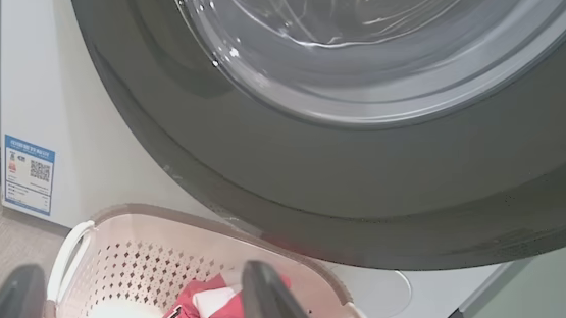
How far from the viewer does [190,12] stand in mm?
497

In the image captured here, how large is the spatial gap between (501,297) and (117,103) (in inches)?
20.80

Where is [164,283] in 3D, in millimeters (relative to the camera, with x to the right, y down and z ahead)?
(-145, 155, 607)

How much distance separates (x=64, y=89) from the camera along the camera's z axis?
0.553m

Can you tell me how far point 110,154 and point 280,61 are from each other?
0.737 ft

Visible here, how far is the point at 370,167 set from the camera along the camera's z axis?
530mm

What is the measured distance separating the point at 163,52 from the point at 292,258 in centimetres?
27.0

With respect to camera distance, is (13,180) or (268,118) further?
(13,180)

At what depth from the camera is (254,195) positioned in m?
0.525

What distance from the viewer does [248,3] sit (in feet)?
1.744

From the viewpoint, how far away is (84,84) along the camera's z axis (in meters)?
0.548

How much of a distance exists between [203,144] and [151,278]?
0.197m

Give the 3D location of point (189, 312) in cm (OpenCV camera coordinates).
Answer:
(-9.6, 16.2, 51.4)

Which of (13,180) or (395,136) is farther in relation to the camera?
(13,180)

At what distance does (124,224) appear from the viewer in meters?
0.563

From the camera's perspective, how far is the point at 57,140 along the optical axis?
1.930ft

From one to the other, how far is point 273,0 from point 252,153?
149mm

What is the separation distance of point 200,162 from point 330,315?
225mm

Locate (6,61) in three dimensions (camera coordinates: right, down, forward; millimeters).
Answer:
(-311, -117, 541)

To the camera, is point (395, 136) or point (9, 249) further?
point (9, 249)

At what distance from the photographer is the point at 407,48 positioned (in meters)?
0.539
